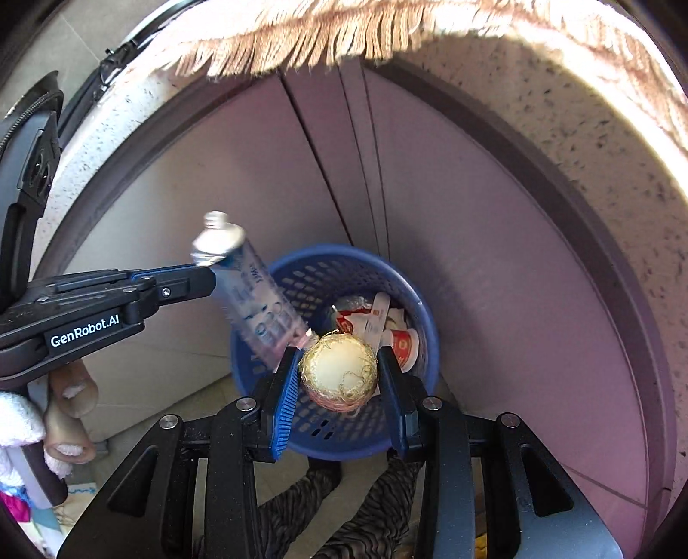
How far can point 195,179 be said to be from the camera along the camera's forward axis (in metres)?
0.21

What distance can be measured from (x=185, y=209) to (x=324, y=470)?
0.70m

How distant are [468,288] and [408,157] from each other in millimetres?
133

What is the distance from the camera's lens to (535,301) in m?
0.14

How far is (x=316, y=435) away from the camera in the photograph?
29.9 cm

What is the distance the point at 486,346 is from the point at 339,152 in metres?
0.27

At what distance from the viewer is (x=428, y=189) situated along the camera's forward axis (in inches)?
7.91

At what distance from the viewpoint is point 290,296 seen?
370mm

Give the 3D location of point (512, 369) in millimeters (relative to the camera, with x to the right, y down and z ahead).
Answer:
(174, 84, 217)

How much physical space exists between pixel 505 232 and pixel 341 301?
361mm

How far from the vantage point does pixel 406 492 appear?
41.4cm

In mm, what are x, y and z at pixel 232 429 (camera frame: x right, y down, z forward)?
(-31, 41, 64)

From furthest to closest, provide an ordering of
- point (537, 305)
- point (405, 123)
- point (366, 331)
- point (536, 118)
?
point (366, 331), point (405, 123), point (537, 305), point (536, 118)

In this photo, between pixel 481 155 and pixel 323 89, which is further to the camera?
pixel 323 89

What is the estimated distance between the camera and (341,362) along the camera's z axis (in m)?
0.11

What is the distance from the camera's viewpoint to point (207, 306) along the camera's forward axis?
38.9 centimetres

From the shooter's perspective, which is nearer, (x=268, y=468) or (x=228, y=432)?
(x=228, y=432)

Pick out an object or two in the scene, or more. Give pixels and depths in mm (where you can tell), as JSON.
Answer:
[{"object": "golden ball", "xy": [340, 371], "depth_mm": 105}, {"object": "round blue perforated plastic basket", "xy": [424, 340]}, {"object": "plastic bottle", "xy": [253, 296]}, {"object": "fringed tan cloth", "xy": [275, 38]}]
